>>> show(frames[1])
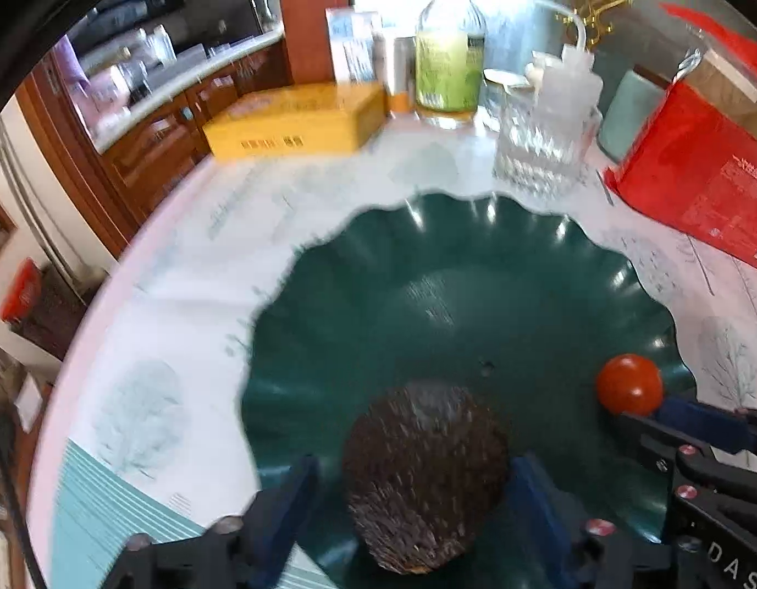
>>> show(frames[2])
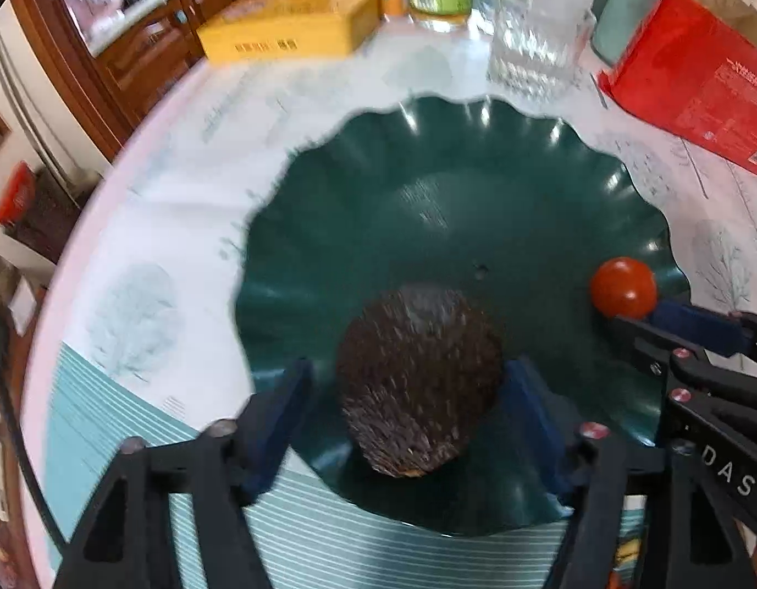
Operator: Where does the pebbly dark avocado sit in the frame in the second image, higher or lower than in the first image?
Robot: higher
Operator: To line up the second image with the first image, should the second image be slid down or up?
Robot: down
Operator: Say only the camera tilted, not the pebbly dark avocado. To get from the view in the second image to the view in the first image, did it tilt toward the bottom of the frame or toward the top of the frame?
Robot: toward the top of the frame
